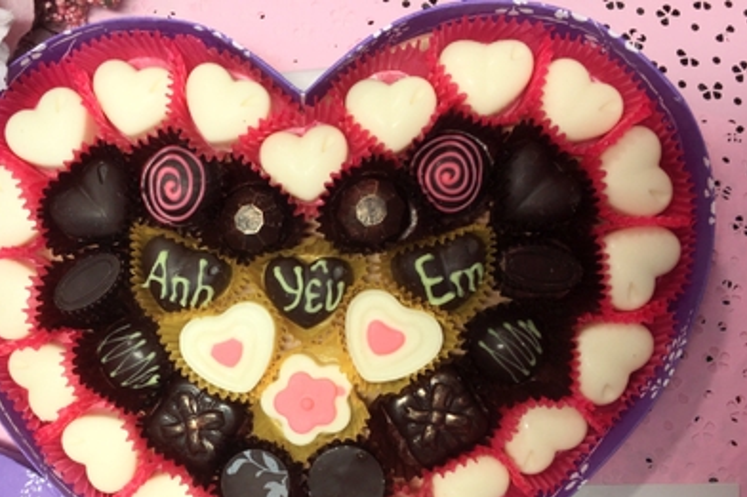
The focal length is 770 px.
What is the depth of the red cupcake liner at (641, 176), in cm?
23.6
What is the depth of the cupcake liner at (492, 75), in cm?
23.7
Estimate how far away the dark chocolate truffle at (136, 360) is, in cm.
23.8
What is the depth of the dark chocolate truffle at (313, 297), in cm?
23.9
